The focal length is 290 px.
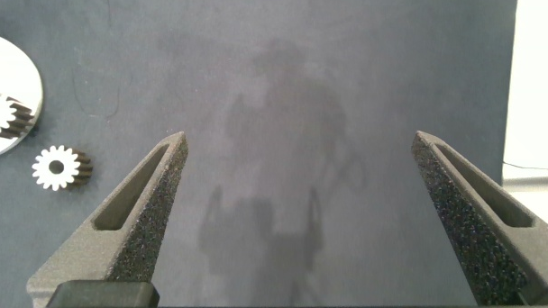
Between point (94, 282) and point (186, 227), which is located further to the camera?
point (186, 227)

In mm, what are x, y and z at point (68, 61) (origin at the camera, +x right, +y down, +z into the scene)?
(-225, -101, 317)

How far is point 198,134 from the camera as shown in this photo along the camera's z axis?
32.2 centimetres

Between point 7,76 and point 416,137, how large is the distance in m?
0.385

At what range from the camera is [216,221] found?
31.3 centimetres

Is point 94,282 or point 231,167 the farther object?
point 231,167

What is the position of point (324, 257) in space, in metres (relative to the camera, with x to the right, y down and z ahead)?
(0.056, 0.113, 0.320)

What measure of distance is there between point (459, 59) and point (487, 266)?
37.2 centimetres

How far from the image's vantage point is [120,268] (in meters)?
0.071

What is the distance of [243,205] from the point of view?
318 mm

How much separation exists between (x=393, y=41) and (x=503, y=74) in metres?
0.151

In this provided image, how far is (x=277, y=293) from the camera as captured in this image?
1.017 ft

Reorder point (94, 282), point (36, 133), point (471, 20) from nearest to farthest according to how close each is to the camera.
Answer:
point (94, 282), point (36, 133), point (471, 20)

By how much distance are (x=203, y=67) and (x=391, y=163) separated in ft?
0.803

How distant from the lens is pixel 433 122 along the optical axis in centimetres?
35.6

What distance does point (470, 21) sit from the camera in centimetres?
38.0

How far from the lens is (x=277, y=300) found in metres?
0.309

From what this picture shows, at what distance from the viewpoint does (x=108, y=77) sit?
31.9 centimetres

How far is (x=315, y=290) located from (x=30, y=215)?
0.998ft

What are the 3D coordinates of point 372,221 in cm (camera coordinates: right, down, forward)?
(11.2, 7.6, 33.2)

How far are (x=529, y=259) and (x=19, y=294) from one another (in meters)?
0.392

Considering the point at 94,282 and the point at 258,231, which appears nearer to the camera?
the point at 94,282

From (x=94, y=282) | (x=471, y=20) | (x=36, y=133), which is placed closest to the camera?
(x=94, y=282)
